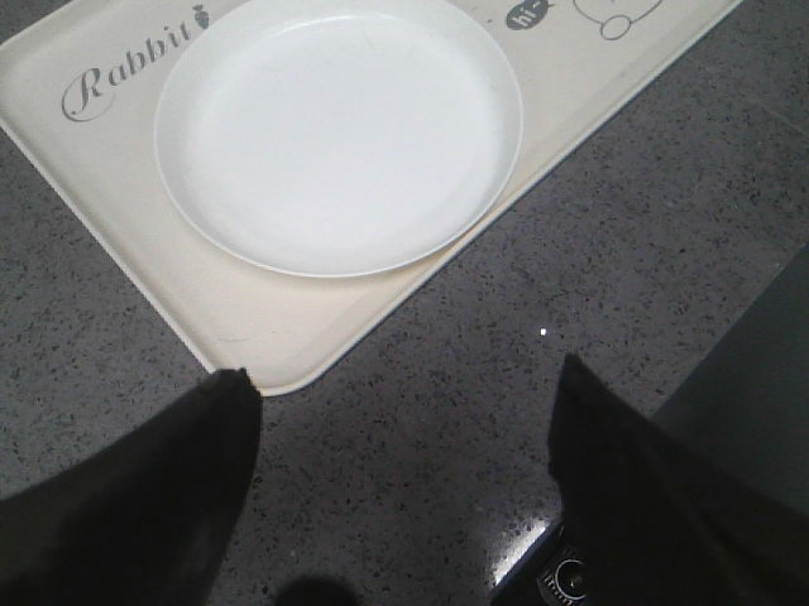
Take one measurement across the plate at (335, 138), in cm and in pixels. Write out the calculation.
True size ≈ 18.3 cm
Opposite edges: (154, 138), (520, 138)
Size in pixels = 520 - 154 = 366 px
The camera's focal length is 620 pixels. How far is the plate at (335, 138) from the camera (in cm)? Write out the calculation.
Distance from the camera = focal length * true size / size in pixels = 620 * 18.3 / 366 = 31.0 cm
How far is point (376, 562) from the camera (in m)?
0.25
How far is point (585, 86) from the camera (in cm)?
34.3
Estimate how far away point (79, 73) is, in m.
0.35
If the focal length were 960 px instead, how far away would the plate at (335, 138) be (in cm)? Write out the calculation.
Distance from the camera = focal length * true size / size in pixels = 960 * 18.3 / 366 = 48.0 cm
